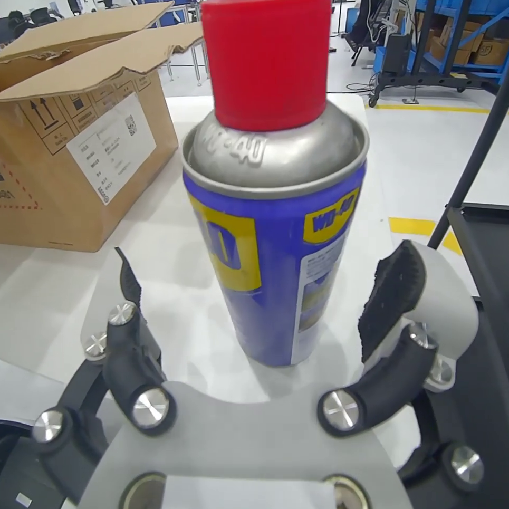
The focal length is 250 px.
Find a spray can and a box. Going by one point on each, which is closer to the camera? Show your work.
Spray can: pixel (274, 165), depth ≈ 6.5 cm
Box: pixel (492, 53), depth ≈ 213.2 cm
Comparison: 6.5 < 213.2
Closer to the camera: spray can
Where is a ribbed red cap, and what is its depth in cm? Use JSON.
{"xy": [267, 41], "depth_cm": 5.2}
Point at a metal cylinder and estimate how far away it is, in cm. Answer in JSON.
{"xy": [274, 200], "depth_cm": 6.7}
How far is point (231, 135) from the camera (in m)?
0.070
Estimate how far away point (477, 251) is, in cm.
44.7
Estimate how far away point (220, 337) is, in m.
0.193
